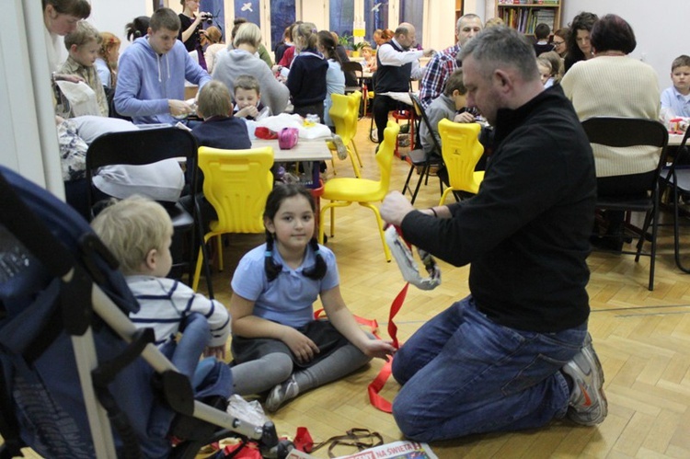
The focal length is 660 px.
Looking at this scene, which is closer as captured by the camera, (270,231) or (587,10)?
(270,231)

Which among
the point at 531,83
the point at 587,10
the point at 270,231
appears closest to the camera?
the point at 531,83

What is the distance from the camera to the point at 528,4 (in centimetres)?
838

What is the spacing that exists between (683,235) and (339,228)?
7.32 feet

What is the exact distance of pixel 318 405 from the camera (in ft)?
7.59

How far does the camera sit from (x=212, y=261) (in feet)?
12.0

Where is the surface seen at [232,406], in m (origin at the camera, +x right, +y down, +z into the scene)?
(-0.30, 0.47, 1.77)

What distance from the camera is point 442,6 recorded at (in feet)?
37.4

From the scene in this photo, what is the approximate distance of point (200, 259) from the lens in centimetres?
317

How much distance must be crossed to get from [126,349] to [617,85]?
9.93ft

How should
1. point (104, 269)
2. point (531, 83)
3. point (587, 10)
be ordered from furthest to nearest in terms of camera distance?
point (587, 10) → point (531, 83) → point (104, 269)

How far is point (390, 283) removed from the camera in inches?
136

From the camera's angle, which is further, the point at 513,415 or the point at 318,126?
the point at 318,126

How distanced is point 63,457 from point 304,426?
3.06 feet

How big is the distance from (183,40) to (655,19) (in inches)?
183

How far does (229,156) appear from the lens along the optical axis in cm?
296

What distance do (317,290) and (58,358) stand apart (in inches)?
52.2

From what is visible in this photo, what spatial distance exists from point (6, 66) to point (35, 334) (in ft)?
5.17

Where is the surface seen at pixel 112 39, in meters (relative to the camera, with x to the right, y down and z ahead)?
(-1.74, -1.42, 4.93)

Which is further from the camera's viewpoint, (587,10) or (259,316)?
(587,10)

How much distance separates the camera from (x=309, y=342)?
7.85 ft

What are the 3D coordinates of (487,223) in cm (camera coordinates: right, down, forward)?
(39, -2, 183)

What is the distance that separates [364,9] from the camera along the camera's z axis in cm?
1140
